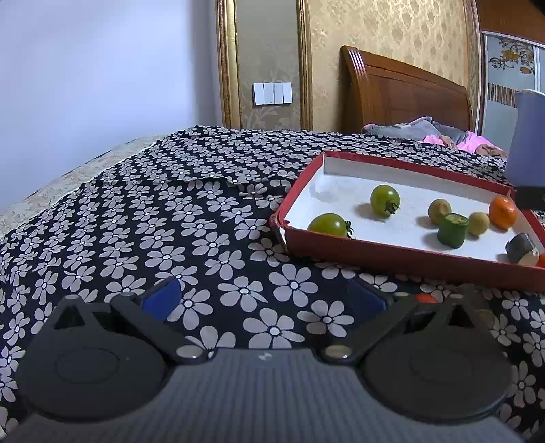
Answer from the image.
sensor-to-pixel (117, 46) distance ... 636 mm
measured distance pixel (323, 97) to pixel (101, 28) ... 1013 mm
pixel (101, 295) or pixel (183, 345) in front ... pixel (183, 345)
